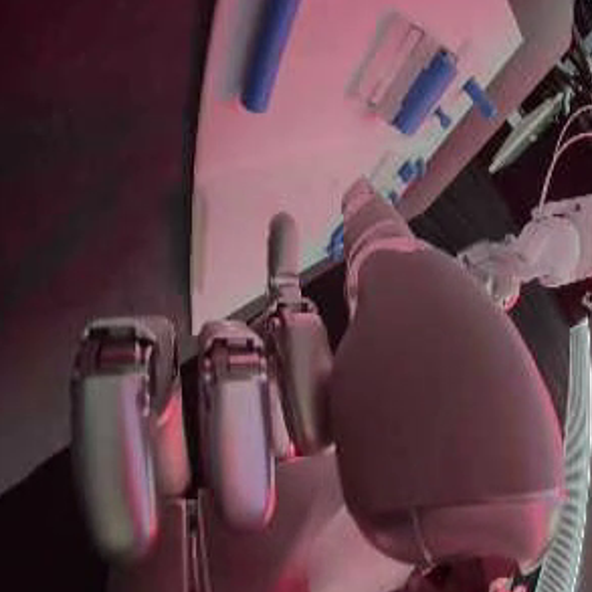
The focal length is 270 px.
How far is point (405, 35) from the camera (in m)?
0.136
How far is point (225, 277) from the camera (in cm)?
26.7
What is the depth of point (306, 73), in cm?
13.6
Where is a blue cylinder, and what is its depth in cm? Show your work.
Position in the image: (433, 81)
Endpoints: (401, 129), (451, 53)
Span in pixels = sqrt((451 - 401)**2 + (129 - 53)**2) = 91 px
Physical span ~ 6.2 cm
Depth = focal length * physical span / span in pixels = 270 * 6.2 / 91 = 18.4 cm
